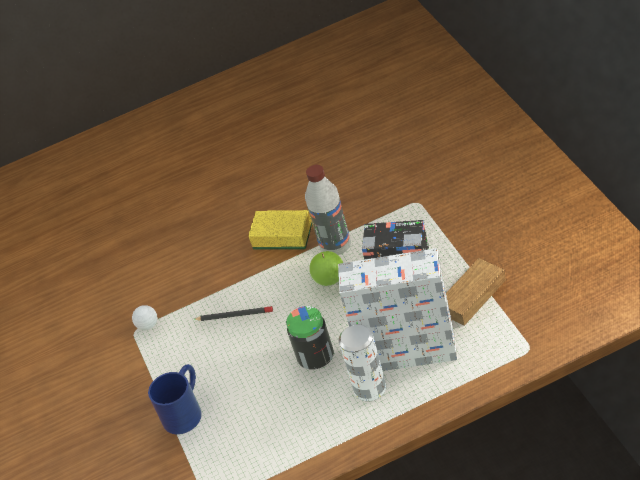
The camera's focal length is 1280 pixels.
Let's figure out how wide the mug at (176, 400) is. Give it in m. approx. 0.07 meters
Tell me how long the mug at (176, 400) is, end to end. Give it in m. approx. 0.10 meters
